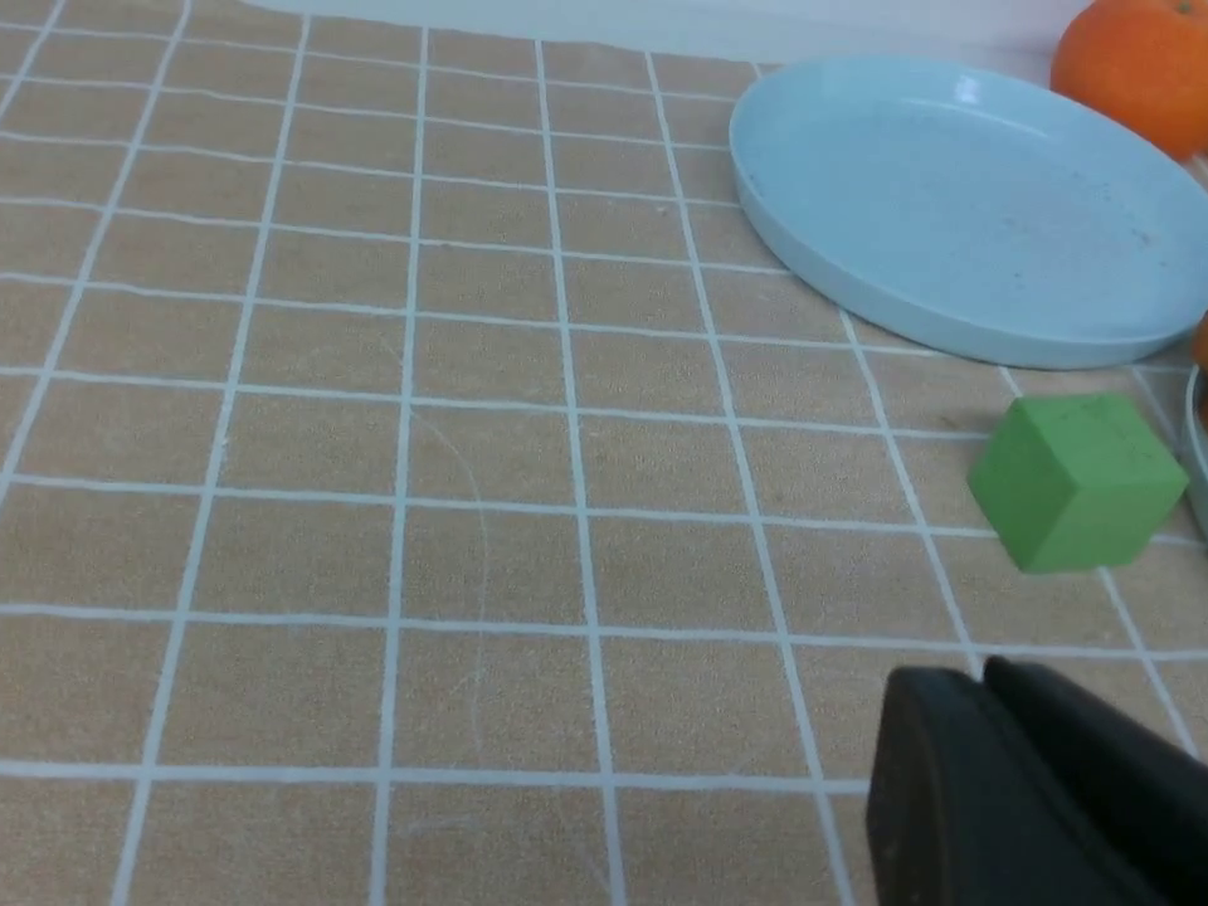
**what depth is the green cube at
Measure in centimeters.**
The green cube sits about 28.5 cm away.

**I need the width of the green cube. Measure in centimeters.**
Something like 4.7 cm.

